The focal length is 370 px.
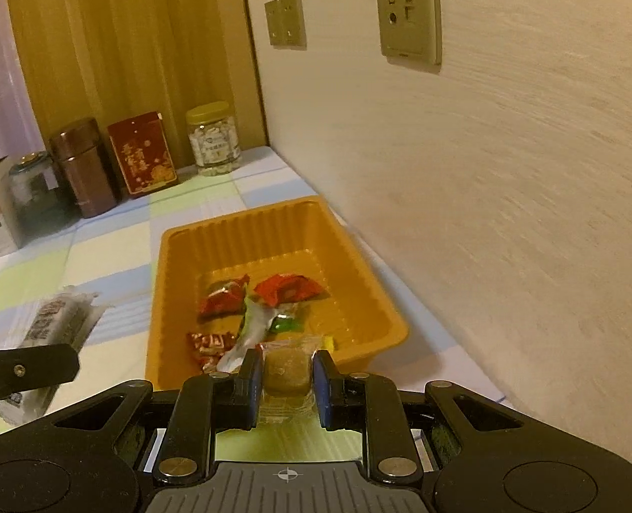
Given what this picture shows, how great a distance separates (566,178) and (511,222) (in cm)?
6.5

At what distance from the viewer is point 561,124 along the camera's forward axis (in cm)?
18.3

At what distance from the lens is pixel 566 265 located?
0.691ft

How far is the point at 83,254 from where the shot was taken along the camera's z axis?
569 millimetres

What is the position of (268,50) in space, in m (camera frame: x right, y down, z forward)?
(-0.085, -0.404, 0.651)

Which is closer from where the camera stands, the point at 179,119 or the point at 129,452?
the point at 129,452

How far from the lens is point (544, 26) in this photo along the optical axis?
0.162m

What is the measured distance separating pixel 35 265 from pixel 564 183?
77.1 cm

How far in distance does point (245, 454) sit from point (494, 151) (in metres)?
0.307

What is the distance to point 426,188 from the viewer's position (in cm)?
34.4

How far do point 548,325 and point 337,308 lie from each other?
0.227 meters

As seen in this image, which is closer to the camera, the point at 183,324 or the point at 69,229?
the point at 183,324

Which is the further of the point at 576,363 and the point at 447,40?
the point at 447,40

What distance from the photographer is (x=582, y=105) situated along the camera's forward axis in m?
0.162

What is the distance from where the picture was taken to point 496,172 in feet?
0.827

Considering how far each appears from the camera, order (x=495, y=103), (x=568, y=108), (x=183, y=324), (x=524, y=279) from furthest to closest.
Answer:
(x=183, y=324)
(x=524, y=279)
(x=495, y=103)
(x=568, y=108)

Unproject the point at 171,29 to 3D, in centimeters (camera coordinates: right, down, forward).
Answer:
(-29.0, -48.1, 64.0)

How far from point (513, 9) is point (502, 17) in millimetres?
12

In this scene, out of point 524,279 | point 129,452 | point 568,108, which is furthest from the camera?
point 524,279

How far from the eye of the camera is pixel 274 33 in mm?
581

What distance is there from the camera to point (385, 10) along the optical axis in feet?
0.942

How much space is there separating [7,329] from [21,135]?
1325 mm

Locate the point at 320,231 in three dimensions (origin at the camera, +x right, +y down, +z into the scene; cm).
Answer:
(0.6, -3.1, 46.2)
